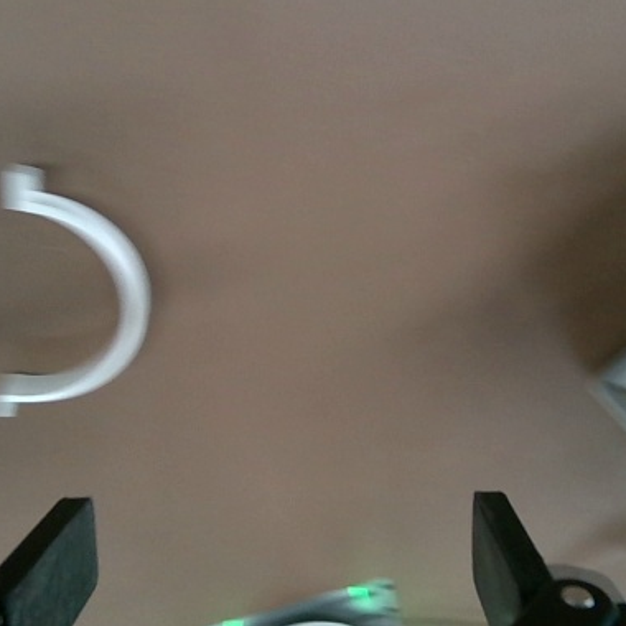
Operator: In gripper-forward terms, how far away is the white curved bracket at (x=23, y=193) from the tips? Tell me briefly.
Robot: 270 mm more.
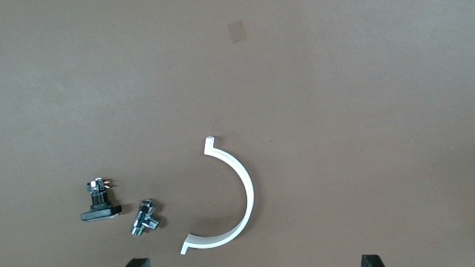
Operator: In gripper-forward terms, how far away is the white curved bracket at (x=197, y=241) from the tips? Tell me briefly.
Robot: 394 mm more.
